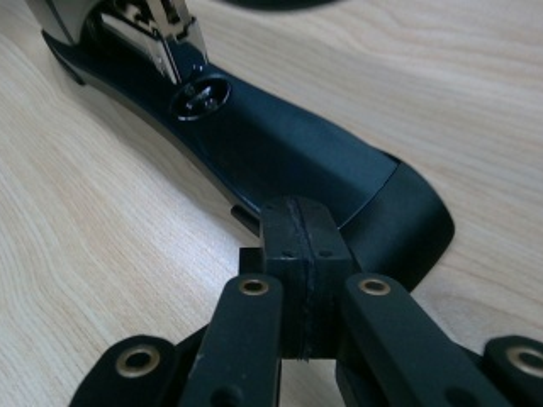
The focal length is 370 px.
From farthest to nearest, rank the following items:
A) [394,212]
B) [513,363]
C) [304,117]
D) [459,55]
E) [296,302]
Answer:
[459,55], [304,117], [394,212], [296,302], [513,363]

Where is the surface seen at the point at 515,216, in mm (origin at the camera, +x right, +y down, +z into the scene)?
(80, 4, 124)

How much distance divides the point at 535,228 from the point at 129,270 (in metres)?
0.137

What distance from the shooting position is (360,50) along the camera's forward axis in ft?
0.607

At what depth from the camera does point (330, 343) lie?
76mm

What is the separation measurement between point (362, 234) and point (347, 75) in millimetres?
94

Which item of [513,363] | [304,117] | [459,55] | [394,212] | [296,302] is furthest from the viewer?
[459,55]

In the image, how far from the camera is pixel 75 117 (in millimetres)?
186

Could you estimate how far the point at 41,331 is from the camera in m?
0.122

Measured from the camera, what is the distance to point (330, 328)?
7.6cm

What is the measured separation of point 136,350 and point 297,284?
0.106 ft

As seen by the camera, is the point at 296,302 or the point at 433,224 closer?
the point at 296,302

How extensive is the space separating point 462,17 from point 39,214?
22.1 cm

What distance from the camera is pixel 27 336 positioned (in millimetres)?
121

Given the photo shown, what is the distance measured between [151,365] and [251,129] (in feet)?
0.340

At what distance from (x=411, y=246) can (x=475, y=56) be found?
11.1 cm

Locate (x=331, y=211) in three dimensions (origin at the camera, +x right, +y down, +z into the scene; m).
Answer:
(0.019, 0.002, 0.118)

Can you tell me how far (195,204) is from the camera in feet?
0.472

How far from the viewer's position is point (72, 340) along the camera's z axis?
11.9 cm

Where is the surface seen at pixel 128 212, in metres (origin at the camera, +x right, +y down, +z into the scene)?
(-0.058, 0.004, 0.146)

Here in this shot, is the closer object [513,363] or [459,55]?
[513,363]

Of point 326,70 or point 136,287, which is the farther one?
point 326,70

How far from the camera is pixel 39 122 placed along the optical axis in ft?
0.616
